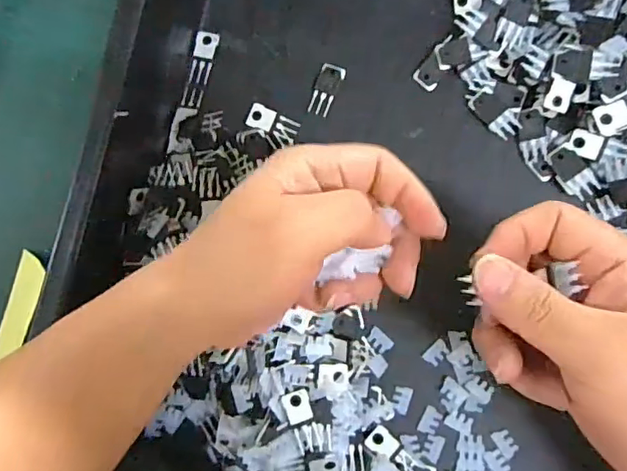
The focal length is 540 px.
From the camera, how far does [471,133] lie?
1.129 ft

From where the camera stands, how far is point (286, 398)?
0.317m

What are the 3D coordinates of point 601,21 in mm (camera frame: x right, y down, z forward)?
(164, -122, 315)

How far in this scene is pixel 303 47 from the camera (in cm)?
36.3

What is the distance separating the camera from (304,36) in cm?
36.4

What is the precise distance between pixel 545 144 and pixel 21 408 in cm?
31.2

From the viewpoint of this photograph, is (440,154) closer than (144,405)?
No

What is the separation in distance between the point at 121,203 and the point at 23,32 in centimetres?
19.3

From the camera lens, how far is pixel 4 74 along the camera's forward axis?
40.6 centimetres

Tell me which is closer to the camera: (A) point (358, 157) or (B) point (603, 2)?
(A) point (358, 157)

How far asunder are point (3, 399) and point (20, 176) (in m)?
0.232

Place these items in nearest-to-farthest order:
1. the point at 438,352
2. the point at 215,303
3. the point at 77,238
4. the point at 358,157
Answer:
the point at 215,303 < the point at 358,157 < the point at 77,238 < the point at 438,352

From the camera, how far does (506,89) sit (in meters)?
0.340

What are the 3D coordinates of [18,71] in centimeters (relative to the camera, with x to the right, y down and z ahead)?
(-22.4, -12.4, 40.8)

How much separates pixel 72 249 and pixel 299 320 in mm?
135

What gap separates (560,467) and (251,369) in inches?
7.47

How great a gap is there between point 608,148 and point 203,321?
9.98 inches

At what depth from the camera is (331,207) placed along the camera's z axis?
8.53 inches

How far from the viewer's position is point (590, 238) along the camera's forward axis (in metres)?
0.233

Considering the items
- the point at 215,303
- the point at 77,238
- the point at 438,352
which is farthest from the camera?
the point at 438,352

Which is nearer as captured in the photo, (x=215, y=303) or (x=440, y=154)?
(x=215, y=303)

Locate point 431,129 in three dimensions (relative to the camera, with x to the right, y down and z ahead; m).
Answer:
(0.075, -0.067, 0.350)

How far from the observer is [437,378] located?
33.8cm
